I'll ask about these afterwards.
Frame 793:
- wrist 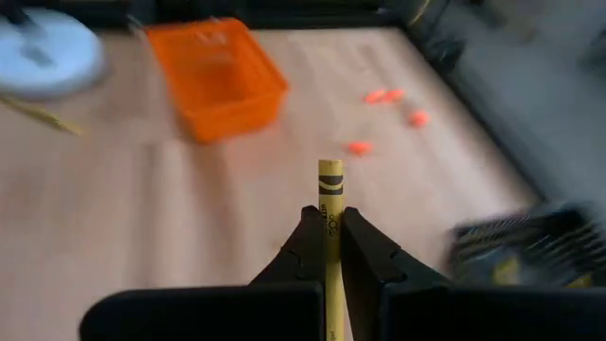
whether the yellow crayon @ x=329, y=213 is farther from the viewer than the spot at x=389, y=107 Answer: No
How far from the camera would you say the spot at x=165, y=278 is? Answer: Approx. 24.6 centimetres
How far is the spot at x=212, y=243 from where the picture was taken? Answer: Approx. 26.8 centimetres
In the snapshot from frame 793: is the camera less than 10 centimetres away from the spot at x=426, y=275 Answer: Yes
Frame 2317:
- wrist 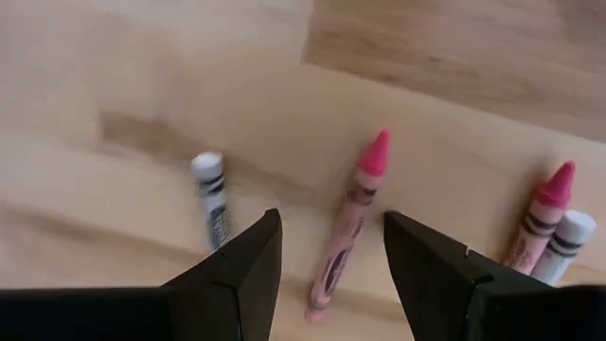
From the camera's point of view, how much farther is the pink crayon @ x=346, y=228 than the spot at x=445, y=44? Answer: Approx. 3.3 centimetres
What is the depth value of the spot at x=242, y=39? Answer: Approx. 8.5 centimetres
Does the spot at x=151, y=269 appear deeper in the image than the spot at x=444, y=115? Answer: Yes
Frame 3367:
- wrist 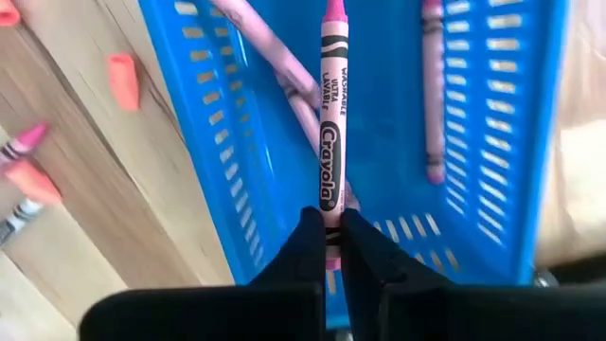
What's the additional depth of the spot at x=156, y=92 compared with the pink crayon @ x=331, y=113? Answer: Approx. 5.2 centimetres
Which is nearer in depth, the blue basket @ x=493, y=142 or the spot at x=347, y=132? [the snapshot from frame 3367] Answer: The blue basket @ x=493, y=142
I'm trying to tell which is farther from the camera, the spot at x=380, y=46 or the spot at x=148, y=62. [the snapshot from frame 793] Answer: The spot at x=380, y=46
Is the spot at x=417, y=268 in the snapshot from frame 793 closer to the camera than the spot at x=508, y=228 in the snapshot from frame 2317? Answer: Yes
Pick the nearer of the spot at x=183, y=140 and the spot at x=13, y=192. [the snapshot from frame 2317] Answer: The spot at x=183, y=140
